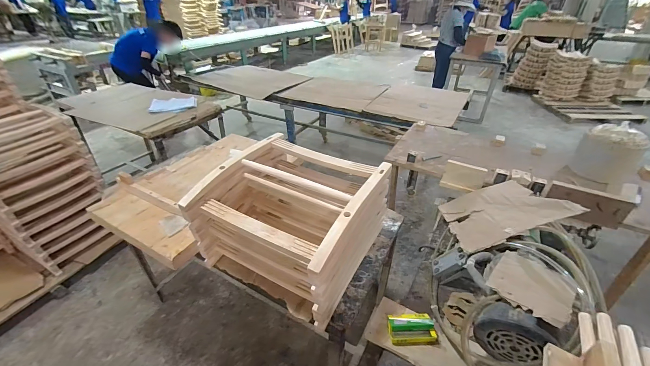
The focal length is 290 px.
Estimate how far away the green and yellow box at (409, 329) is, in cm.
81.0
